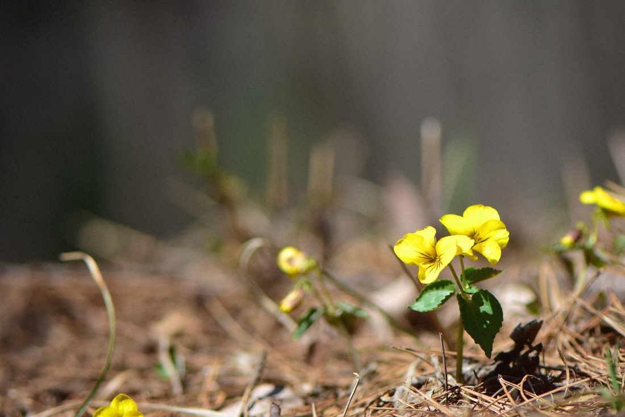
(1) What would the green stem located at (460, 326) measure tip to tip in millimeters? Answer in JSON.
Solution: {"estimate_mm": 33}
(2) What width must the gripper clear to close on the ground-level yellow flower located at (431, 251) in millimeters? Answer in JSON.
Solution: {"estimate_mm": 18}
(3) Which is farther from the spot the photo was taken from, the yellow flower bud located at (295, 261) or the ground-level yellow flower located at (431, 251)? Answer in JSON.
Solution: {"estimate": "yellow flower bud"}
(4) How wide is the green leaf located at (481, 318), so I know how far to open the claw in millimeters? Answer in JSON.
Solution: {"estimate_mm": 10}
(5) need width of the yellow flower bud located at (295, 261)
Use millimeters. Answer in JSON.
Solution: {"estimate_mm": 9}
